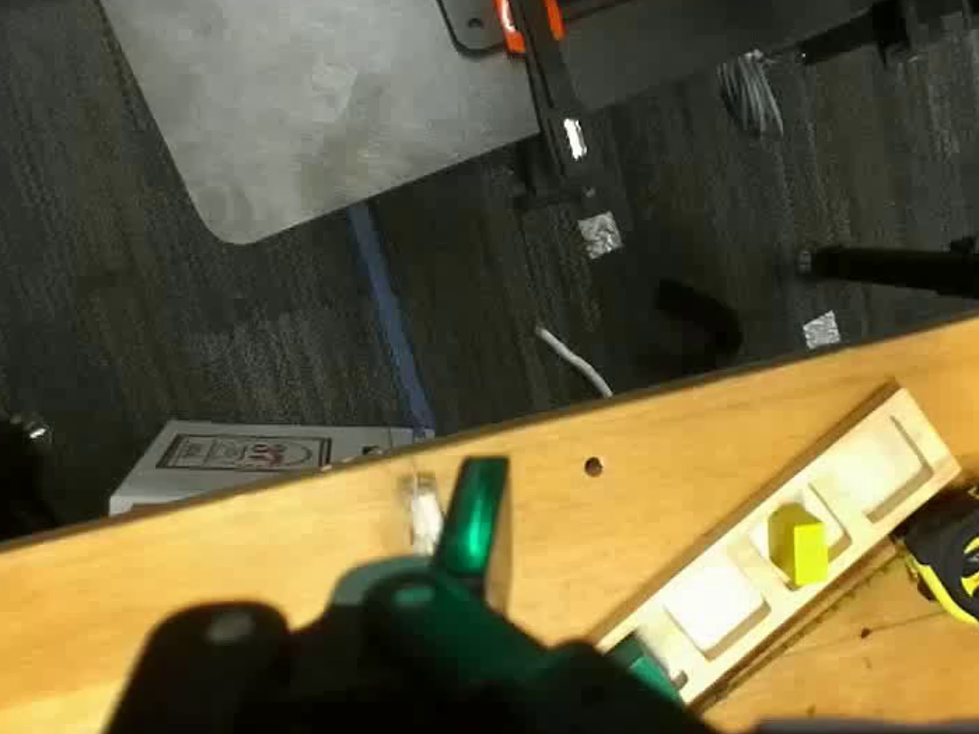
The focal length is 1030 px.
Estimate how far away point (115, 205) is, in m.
1.209
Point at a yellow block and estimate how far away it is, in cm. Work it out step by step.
Position in the image: (800, 548)
Edges: (786, 504), (810, 585)
Size in the image = sqrt((810 - 786)^2 + (585 - 504)^2) = 84 px
Real size: about 3.8 cm
Distance = focal length * real size / size in the image = 1030 * 3.8 / 84 = 46.6 cm
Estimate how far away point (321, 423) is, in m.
1.304
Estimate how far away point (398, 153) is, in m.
0.505
